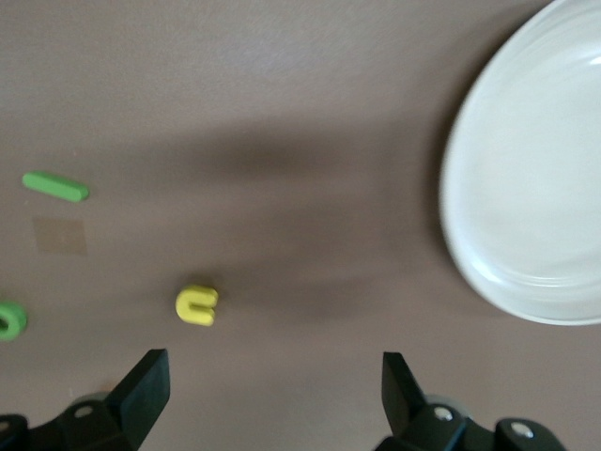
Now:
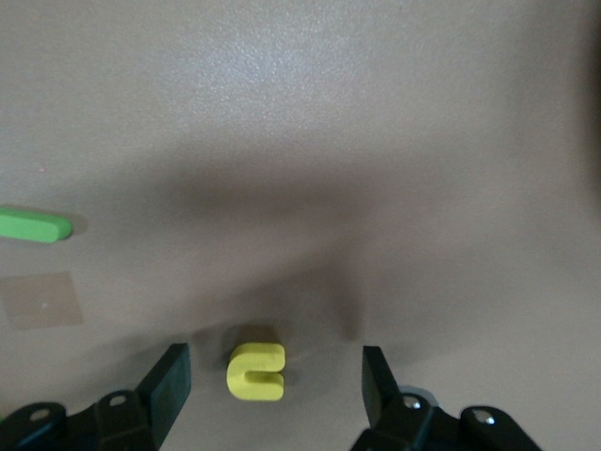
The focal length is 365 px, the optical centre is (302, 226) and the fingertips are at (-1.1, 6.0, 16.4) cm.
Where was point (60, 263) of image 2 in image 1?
[77, 214]
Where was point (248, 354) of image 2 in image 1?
[192, 292]
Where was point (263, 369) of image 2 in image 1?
[201, 304]
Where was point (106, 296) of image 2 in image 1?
[106, 240]
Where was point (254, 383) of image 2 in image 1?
[194, 311]
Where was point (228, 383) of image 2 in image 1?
[177, 309]
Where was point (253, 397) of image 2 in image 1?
[192, 321]
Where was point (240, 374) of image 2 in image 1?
[185, 304]
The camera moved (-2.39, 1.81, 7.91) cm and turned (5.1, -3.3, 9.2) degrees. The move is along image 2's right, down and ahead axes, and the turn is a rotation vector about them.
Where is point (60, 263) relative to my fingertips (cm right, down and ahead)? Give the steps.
Match in image 1: (77, 214)
Lens distortion: small
Without the rotation = (77, 214) rotated by (-5.1, 3.3, -9.2) degrees = (107, 280)
Disparity in x = 107 − 60 = 47 px
Pixels from centre = 107 − 302 = -195 px
Depth = (focal length × move right − pixels from centre × move ahead) ÷ disparity = (365 × (-2.39) − (-195) × 7.91) ÷ 47 = (-872.35 − (-1542.45)) ÷ 47 = 670.1 ÷ 47 = 14.3 cm
Right of the camera ≈ -9.7 cm
Down from the camera ≈ 1.4 cm
Offset = (right, down, depth) − fingertips = (-9.7, 1.4, 14.3) − (-1.1, 6.0, 16.4) = (-8.6, -4.6, -2.1) cm
Would the fingertips close on that exact spot? no
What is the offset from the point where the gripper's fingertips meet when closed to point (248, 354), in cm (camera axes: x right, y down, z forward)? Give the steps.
Match in image 1: (192, 292)
Lens distortion: small, but the point shifts too little to triangulate reliably
Estimated depth ≈ 15.2 cm
Right of the camera = (x − centre x) × depth ÷ focal length = (248 − 302) × 15.2 ÷ 365 = -2.2 cm
Down from the camera = (y − centre y) × depth ÷ focal length = (354 − 226) × 15.2 ÷ 365 = 5.3 cm
Offset = (right, down, depth) − fingertips = (-2.2, 5.3, 15.2) − (-1.1, 6.0, 16.4) = (-1.1, -0.7, -1.2) cm
Would the fingertips close on that exact spot? yes
